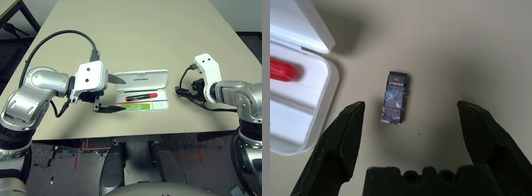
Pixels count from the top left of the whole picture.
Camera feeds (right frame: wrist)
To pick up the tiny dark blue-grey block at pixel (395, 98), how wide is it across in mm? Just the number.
19

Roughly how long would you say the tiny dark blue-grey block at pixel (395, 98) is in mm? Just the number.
43

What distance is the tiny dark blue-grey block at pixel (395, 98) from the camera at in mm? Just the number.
131

